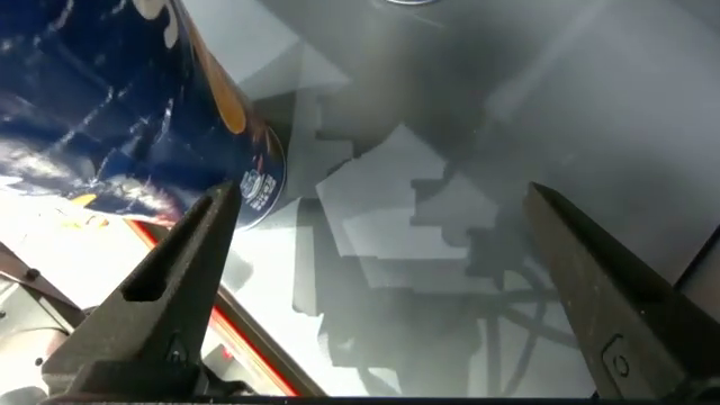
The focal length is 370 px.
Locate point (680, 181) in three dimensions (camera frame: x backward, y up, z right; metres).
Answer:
(-0.181, 0.010, 0.159)

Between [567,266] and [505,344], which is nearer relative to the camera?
[567,266]

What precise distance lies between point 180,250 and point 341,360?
0.12 meters

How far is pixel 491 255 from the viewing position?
17.9 centimetres

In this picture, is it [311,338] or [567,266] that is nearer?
[567,266]

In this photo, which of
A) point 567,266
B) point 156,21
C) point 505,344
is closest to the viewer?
point 156,21

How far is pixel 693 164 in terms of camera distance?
0.18 meters

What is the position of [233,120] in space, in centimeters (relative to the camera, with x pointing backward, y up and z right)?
(-11.7, 2.6, -3.9)

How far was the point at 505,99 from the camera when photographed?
195 millimetres

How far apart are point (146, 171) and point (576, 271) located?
10.9 centimetres

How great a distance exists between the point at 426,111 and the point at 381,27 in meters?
0.06

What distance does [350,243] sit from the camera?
0.18m

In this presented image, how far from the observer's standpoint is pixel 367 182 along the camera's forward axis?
18.9 centimetres

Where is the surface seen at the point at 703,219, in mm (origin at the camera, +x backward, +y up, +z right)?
(-177, -9, 167)

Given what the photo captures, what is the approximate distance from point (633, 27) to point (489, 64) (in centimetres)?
8.2

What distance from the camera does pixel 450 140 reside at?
0.19m

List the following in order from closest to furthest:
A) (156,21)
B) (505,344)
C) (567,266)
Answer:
(156,21), (567,266), (505,344)

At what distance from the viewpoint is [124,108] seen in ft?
0.24

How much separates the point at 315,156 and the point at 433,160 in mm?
61

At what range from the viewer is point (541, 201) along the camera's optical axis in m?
0.10

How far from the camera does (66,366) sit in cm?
6.2
